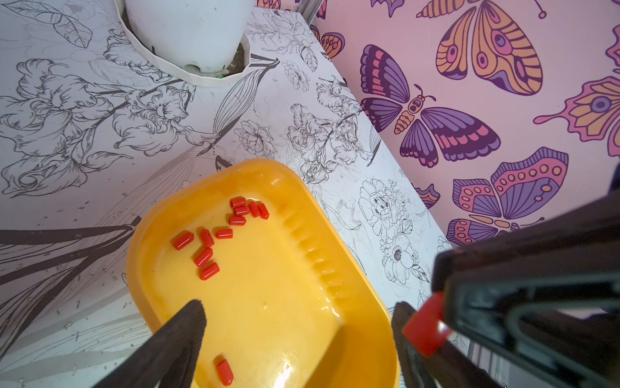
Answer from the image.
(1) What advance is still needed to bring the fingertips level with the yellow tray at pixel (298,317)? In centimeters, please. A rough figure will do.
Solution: The yellow tray at pixel (298,317): 10 centimeters.
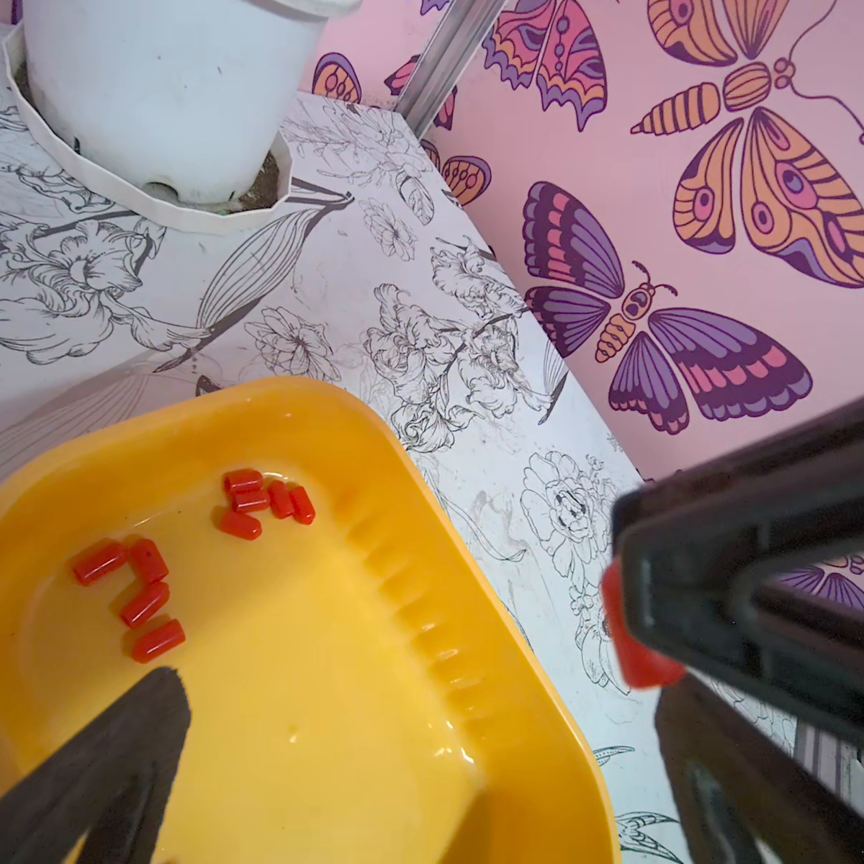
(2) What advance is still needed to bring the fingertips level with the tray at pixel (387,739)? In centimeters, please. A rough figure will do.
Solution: The tray at pixel (387,739): 8 centimeters.
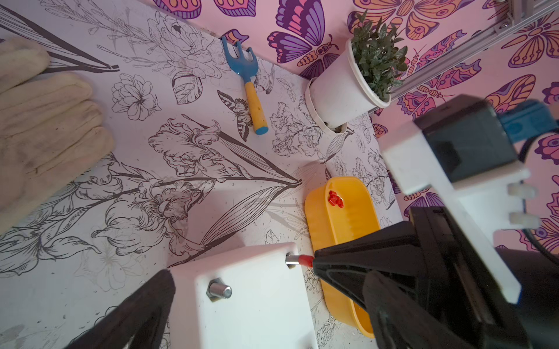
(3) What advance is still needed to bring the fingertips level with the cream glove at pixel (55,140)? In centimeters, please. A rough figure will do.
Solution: The cream glove at pixel (55,140): 12 centimeters.
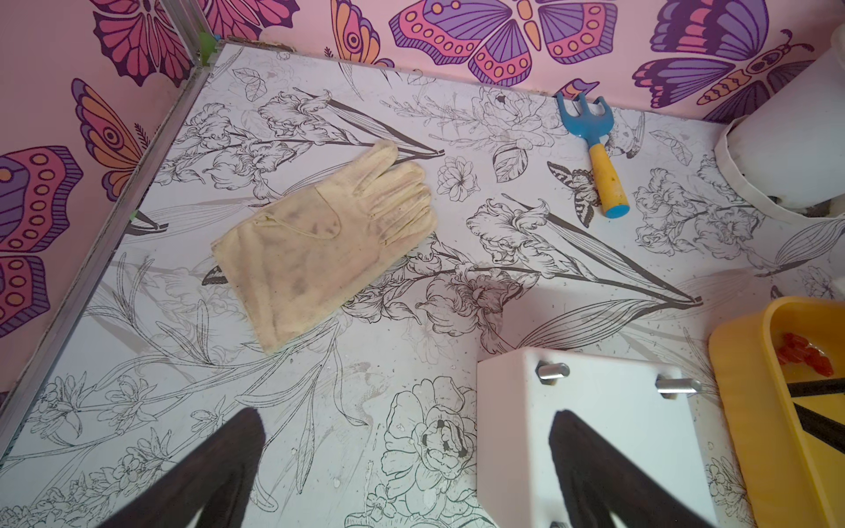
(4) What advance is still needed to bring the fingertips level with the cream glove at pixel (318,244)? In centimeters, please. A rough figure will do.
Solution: The cream glove at pixel (318,244): 23 centimeters.
